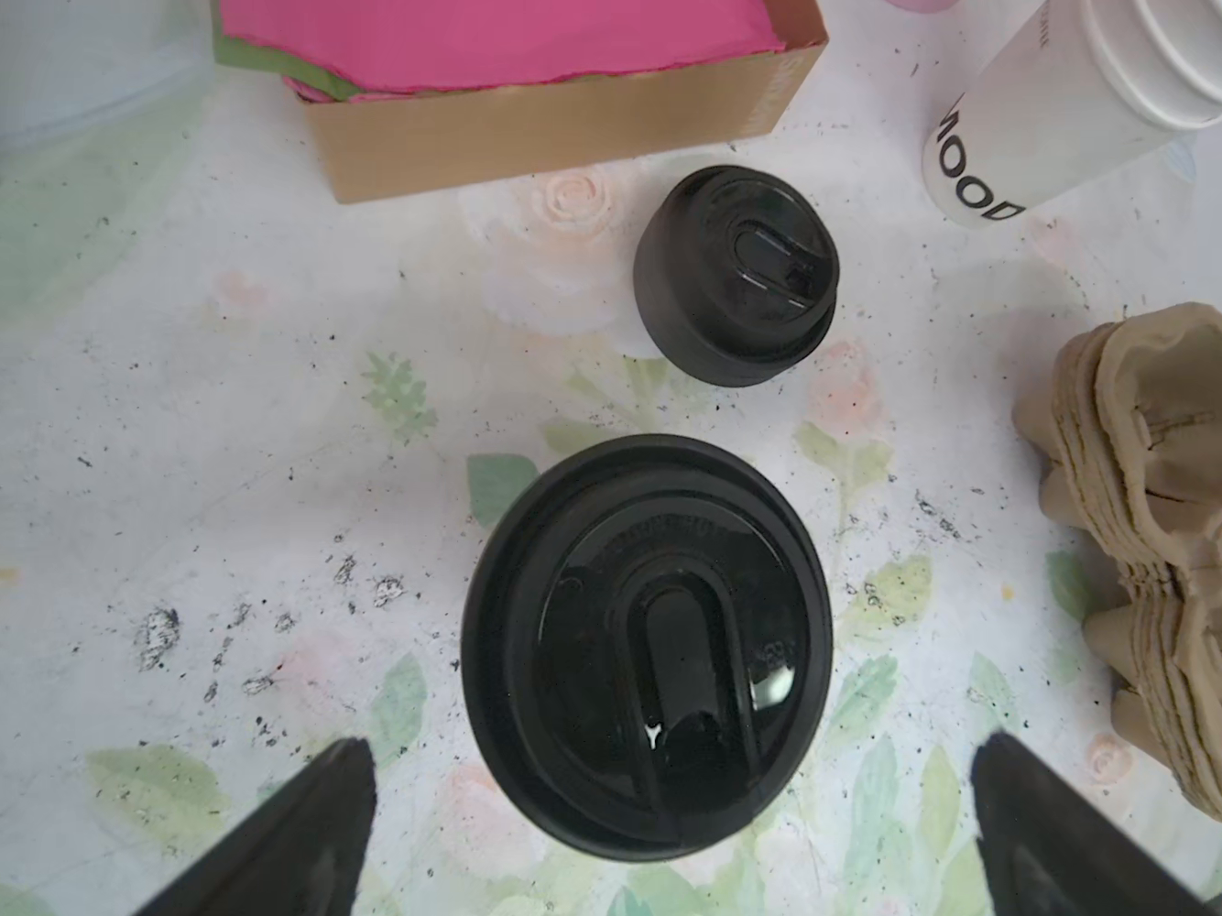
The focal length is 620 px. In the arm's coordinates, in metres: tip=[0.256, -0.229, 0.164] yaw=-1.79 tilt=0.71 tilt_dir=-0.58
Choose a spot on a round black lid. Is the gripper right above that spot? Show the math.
Round black lid: pixel (648, 648)
Going straight down, the gripper lands at: (635, 723)
Error right in the picture ≈ 0.002 m
Error up in the picture ≈ 0.014 m
Picture right, in the arm's axes = (cos(yaw), sin(yaw)) = (cos(-1.79), sin(-1.79)) = (-0.217, -0.976)
Picture up, in the arm's axes = (-sin(yaw), cos(yaw)) = (0.976, -0.217)
Move = error right × picture right + error up × picture up = 0.002 × (-0.217, -0.976) + 0.014 × (0.976, -0.217) = (0.013, -0.005) m
New position = tip + move = (0.256, -0.229) + (0.013, -0.005) = (0.269, -0.234) m
Length of the move = √(0.013² + (-0.005)²) = 0.014 m
Lined up (within 0.02 m)? 0.014 < 0.02, so yes
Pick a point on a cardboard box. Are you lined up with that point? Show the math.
Cardboard box: pixel (562, 124)
Going straight down, the gripper lands at: (635, 723)
Error right in the picture ≈ -0.011 m
Error up in the picture ≈ 0.188 m
Picture right, in the arm's axes = (cos(yaw), sin(yaw)) = (cos(-1.79), sin(-1.79)) = (-0.217, -0.976)
Picture up, in the arm's axes = (-sin(yaw), cos(yaw)) = (0.976, -0.217)
Move = error right × picture right + error up × picture up = -0.011 × (-0.217, -0.976) + 0.188 × (0.976, -0.217) = (0.186, -0.030) m
New position = tip + move = (0.256, -0.229) + (0.186, -0.030) = (0.442, -0.259) m
Length of the move = √(0.186² + (-0.030)²) = 0.188 m
Lined up (within 0.02 m)? 0.188 ≥ 0.02, so no
